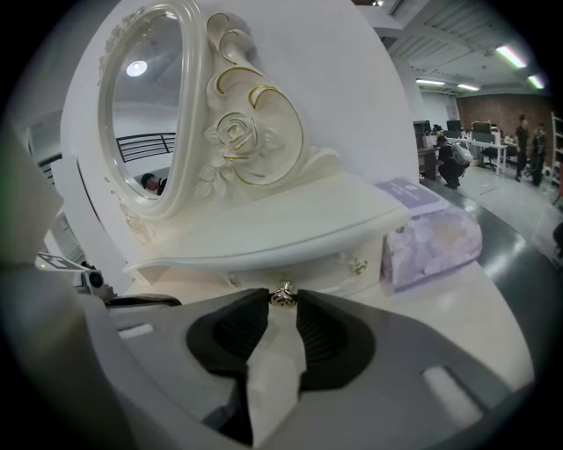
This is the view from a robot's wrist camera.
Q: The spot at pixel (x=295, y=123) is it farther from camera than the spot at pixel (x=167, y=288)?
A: Nope
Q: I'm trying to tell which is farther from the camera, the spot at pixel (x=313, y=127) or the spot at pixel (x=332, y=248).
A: The spot at pixel (x=313, y=127)
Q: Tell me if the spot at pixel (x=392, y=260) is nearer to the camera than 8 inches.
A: Yep
